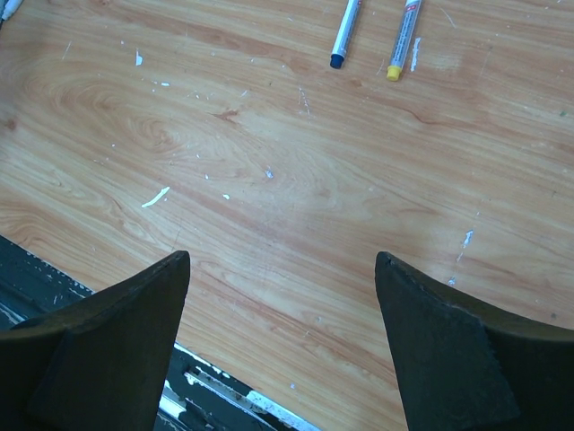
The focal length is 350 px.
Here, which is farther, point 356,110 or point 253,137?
point 253,137

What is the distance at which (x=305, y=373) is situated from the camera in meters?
0.274

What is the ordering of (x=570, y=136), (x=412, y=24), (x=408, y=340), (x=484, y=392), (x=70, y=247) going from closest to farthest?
(x=484, y=392), (x=408, y=340), (x=570, y=136), (x=412, y=24), (x=70, y=247)

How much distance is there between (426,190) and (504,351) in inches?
8.12

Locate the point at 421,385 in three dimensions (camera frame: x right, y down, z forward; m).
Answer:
(0.040, 0.051, 0.101)

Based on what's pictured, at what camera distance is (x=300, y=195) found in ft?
0.926

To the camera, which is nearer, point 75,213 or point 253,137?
point 253,137

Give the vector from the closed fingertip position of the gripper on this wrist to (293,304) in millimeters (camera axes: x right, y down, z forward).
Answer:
(14, 54, 131)

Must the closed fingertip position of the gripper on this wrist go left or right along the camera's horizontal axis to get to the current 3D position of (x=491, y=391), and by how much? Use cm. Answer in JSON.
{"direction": "right", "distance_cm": 4.7}

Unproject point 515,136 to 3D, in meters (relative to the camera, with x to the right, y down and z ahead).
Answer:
(0.160, -0.053, 0.240)

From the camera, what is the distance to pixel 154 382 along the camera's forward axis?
110mm

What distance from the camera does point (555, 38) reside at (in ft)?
0.773

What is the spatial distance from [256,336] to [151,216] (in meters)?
0.144

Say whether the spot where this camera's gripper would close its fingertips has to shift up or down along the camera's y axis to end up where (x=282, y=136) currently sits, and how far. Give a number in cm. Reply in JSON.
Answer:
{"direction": "up", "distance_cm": 8.3}

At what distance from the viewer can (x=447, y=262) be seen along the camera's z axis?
24.9cm

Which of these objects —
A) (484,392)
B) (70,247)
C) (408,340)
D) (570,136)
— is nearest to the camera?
(484,392)

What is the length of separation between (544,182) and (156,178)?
1.010ft

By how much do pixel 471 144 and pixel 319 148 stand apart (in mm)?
110

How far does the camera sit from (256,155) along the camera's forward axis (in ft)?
0.967

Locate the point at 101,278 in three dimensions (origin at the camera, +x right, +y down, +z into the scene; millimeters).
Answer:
(-177, 63, 335)

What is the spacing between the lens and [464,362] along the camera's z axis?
0.077 m

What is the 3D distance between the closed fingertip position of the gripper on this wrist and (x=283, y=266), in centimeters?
13.6

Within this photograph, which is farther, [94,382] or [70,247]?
[70,247]

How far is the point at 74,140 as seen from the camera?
353mm

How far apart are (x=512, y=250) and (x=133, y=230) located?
1.025 ft

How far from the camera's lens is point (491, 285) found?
24.0 centimetres

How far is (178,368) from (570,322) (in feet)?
0.986
